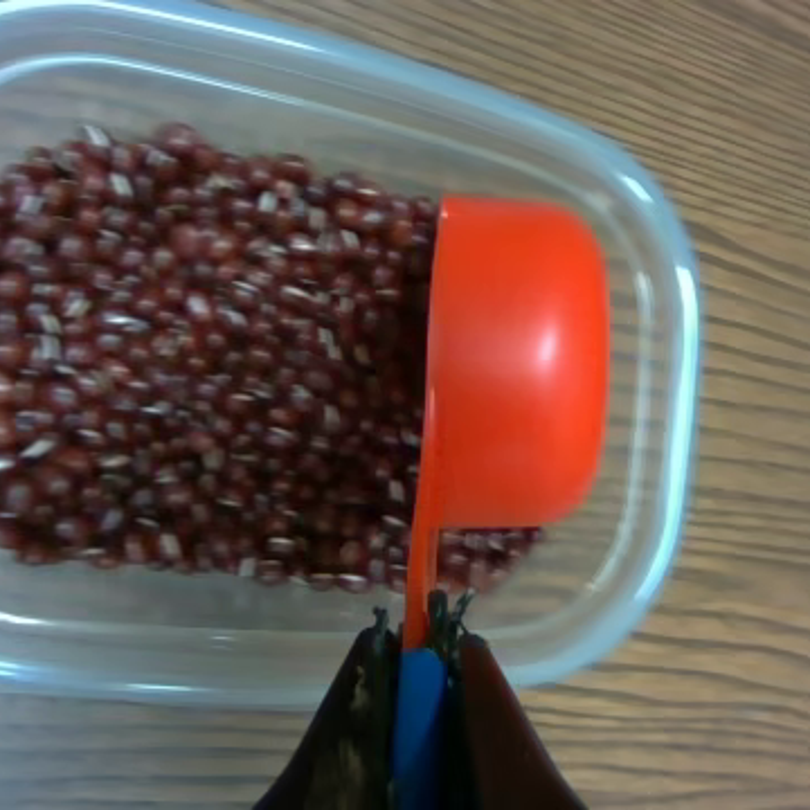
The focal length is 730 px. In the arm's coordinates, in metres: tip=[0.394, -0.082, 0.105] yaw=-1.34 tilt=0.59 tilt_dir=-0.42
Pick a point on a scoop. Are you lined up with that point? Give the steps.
Scoop: pixel (516, 403)
Going straight down, the gripper lands at: (315, 564)
Offset right in the image ≈ 0.016 m
Offset up in the image ≈ 0.035 m
Image right, in the arm's axes = (cos(yaw), sin(yaw)) = (cos(-1.34), sin(-1.34)) = (0.229, -0.973)
Image up, in the arm's axes = (-sin(yaw), cos(yaw)) = (0.973, 0.229)
Move = offset right × image right + offset up × image up = 0.016 × (0.229, -0.973) + 0.035 × (0.973, 0.229) = (0.038, -0.008) m
New position = tip + move = (0.394, -0.082) + (0.038, -0.008) = (0.432, -0.090) m
Length of the move = √(0.038² + (-0.008)²) = 0.039 m
Lined up (within 0.02 m)? 0.039 ≥ 0.02, so no
